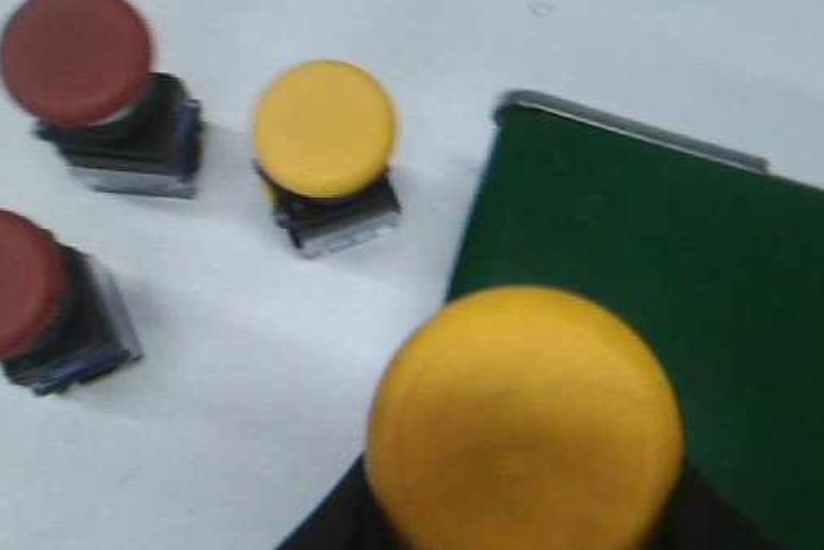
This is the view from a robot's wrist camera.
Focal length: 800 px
Would shifting the red button at pixel [76, 41] to the left, in the camera's view, reduce its clearance from the yellow button at pixel [324, 121]?
A: no B: yes
A
Would the yellow button at pixel [324, 121] have to shift right in the image to move horizontally toward the red button at pixel [76, 41]?
A: no B: yes
A
